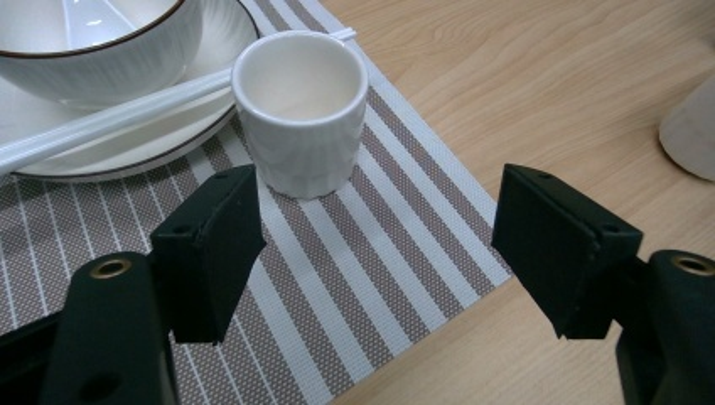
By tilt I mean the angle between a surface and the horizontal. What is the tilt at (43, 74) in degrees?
86 degrees
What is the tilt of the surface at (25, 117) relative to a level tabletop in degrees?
1 degree
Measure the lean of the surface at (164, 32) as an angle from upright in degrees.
2 degrees
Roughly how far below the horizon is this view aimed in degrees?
60 degrees
